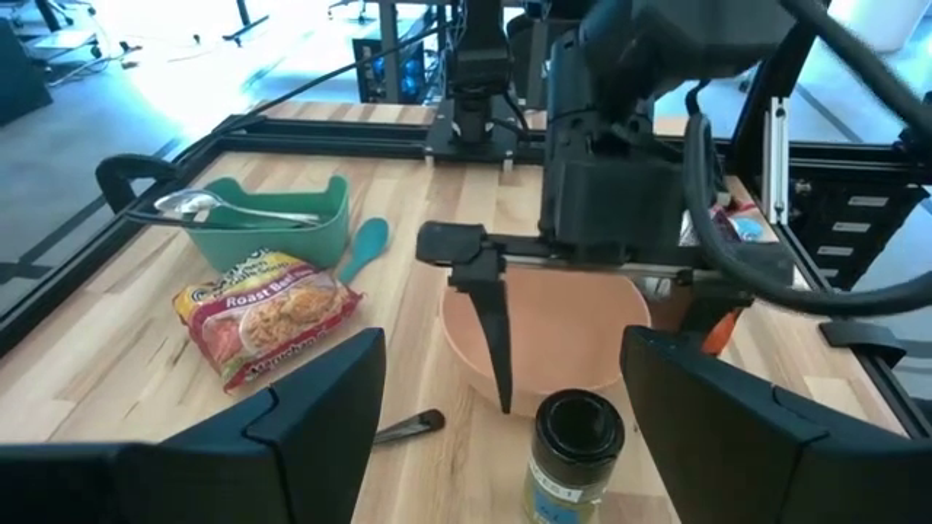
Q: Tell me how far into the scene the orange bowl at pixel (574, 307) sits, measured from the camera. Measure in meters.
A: The depth is 0.396 meters.
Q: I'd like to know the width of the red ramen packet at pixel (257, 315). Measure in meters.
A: It's about 0.115 meters across.
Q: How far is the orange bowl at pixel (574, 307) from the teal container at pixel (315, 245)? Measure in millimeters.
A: Around 250 millimeters.
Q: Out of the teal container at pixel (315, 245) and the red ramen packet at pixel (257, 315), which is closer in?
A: The red ramen packet, by the look of it.
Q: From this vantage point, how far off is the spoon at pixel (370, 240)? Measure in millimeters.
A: It's roughly 508 millimeters from the lens.
